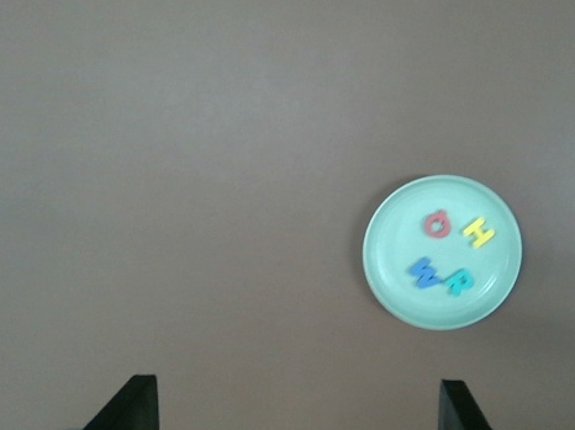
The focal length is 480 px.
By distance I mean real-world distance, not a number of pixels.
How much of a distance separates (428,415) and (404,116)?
412 mm

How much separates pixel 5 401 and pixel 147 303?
286 millimetres

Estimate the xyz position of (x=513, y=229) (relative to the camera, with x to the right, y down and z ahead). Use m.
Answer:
(0.285, 0.018, 0.578)

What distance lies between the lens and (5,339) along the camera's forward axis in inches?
29.64

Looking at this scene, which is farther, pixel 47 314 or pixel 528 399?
pixel 47 314

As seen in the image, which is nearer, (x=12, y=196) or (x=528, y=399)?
(x=528, y=399)

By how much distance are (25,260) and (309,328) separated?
430mm

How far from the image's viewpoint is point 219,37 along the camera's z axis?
2.133 feet

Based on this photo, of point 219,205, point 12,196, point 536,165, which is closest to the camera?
point 536,165

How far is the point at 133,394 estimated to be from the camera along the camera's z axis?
0.456 ft

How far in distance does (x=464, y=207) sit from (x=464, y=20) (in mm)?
238

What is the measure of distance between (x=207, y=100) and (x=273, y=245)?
0.216 m

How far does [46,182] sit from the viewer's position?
716 millimetres

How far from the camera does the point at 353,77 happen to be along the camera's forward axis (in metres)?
0.622

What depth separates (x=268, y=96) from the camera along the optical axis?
64.5 cm

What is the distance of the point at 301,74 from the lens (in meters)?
0.634

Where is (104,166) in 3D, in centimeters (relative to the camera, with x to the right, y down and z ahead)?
(-25.6, -6.8, 69.7)

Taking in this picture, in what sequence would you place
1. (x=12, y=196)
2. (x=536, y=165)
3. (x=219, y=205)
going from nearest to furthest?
1. (x=536, y=165)
2. (x=219, y=205)
3. (x=12, y=196)

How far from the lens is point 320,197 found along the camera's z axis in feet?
2.112

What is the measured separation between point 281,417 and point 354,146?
398 mm

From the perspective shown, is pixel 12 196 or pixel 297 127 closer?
pixel 297 127

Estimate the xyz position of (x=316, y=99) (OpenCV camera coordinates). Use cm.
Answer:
(3.9, -15.3, 63.3)

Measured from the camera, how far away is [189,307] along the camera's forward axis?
0.693 metres
